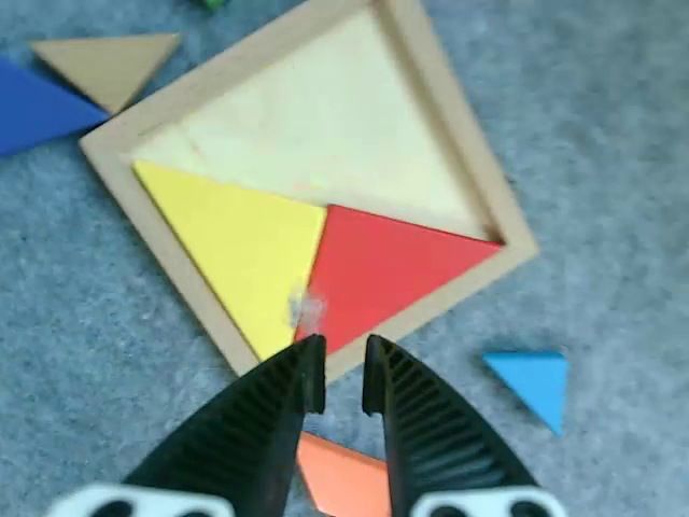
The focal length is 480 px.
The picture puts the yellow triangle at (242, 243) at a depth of 17 centimetres.
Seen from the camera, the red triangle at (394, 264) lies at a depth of 18 centimetres.
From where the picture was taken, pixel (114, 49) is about 16 centimetres away.
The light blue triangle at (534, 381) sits 19 centimetres from the camera.
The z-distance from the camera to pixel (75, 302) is 18 centimetres.
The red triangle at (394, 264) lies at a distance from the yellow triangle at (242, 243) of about 6 centimetres.
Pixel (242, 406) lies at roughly 10 centimetres from the camera.
